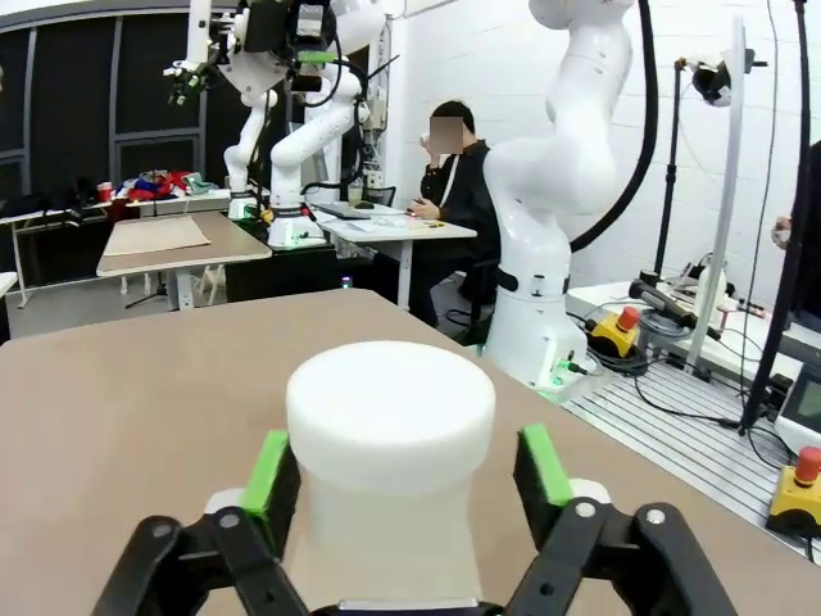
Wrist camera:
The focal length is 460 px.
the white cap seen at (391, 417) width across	5cm
